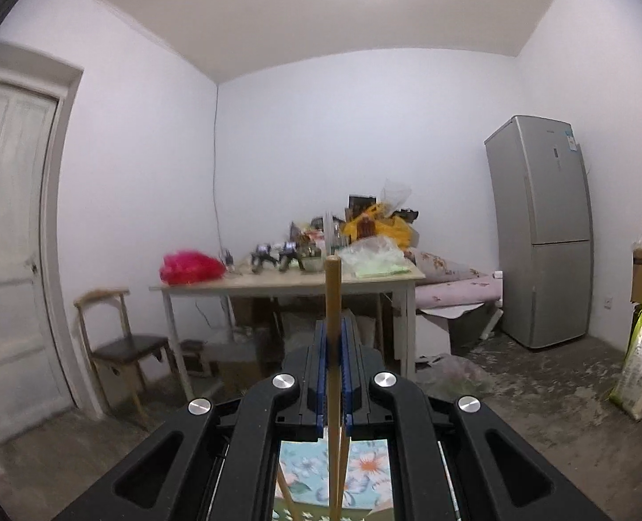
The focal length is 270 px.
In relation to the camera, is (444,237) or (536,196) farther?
(444,237)

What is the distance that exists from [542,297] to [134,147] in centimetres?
294.3

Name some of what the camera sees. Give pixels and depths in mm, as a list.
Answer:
- long wooden chopstick [333, 306]: 110 mm

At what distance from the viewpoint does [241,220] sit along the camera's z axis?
94.35 inches

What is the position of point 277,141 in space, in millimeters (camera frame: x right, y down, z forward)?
(-402, -1072, 2285)

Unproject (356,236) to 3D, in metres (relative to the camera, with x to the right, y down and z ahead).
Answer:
(0.182, -0.125, 1.416)

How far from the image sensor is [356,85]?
2097 millimetres

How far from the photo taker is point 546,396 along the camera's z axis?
0.89 meters

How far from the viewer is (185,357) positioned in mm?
1660

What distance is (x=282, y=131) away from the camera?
226.9 centimetres

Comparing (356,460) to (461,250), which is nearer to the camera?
(356,460)

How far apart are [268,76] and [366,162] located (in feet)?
4.62

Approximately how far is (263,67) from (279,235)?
182.6 centimetres

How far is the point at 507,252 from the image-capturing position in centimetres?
173.6

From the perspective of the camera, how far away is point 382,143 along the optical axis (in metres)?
2.08

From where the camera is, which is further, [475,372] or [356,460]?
[475,372]

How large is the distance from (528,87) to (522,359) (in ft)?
8.23

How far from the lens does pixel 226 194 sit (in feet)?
7.96
